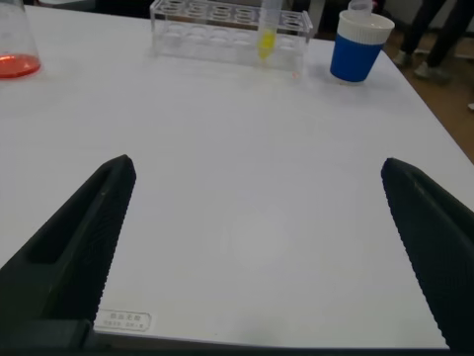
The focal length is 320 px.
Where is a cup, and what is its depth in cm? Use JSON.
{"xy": [365, 29], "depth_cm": 43.2}
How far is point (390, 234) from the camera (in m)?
0.284
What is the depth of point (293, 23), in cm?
52.0
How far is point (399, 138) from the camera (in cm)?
40.1
